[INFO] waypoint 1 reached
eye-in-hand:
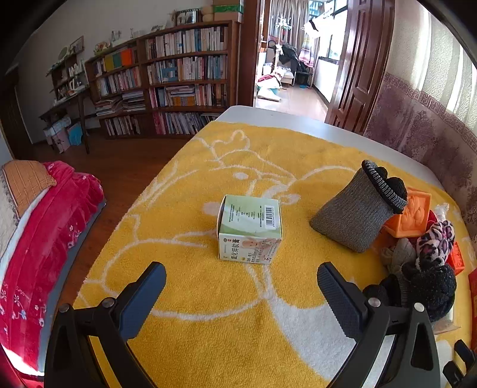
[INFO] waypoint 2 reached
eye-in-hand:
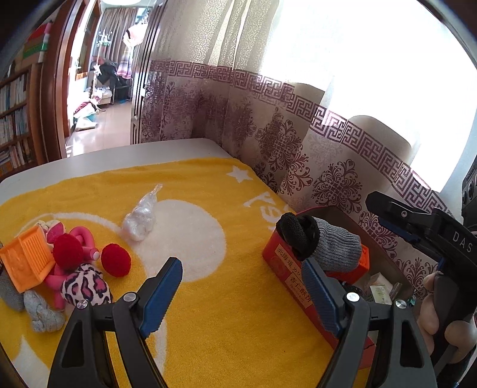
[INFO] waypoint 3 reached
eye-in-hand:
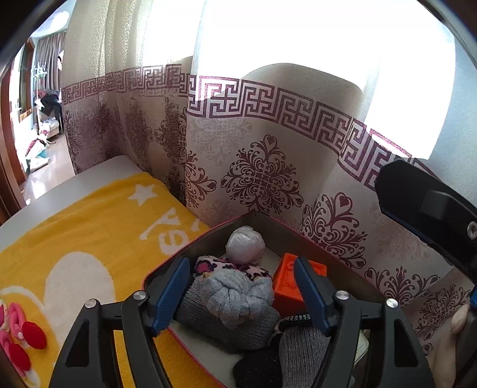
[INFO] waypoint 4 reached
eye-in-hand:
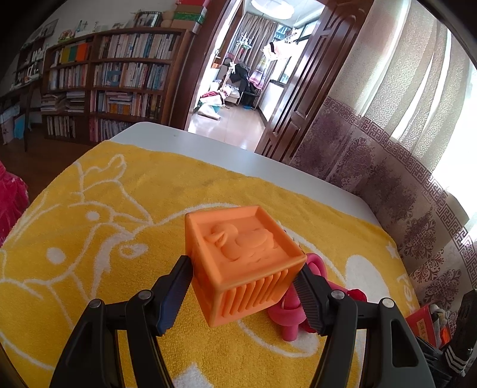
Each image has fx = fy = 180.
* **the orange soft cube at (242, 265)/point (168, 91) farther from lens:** point (168, 91)
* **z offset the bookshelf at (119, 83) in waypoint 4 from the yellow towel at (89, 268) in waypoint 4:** 81.6 centimeters
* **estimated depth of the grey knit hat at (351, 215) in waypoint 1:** 16.3 centimeters
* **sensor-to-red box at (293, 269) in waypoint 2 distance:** 21.2 centimeters
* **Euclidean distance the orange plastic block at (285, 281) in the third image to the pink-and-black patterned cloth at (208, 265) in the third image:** 8.2 centimeters
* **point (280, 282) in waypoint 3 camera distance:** 16.8 centimeters
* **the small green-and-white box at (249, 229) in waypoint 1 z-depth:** 14.4 centimeters
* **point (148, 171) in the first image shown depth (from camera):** 130.7 centimeters
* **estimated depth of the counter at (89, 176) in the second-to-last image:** 34.6 centimeters
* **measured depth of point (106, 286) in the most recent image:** 12.6 centimeters
